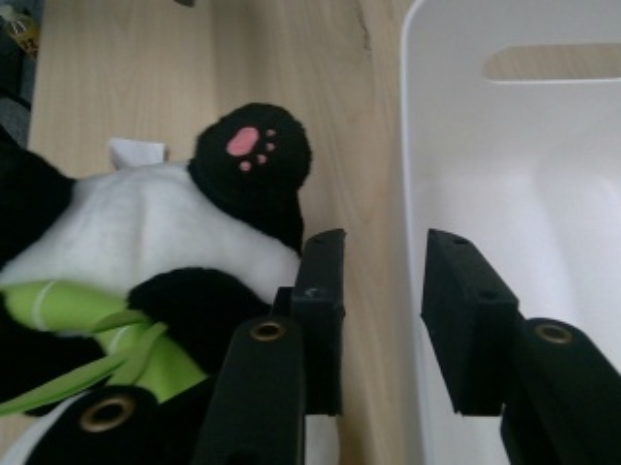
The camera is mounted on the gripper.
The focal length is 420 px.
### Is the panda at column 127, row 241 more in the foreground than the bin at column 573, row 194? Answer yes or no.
yes

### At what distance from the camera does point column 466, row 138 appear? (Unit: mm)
251 mm

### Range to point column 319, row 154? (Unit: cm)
30.4 cm

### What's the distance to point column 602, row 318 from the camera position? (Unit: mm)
244 mm

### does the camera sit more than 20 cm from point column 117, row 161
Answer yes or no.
yes

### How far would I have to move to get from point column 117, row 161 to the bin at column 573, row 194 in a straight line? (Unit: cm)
32.0 cm

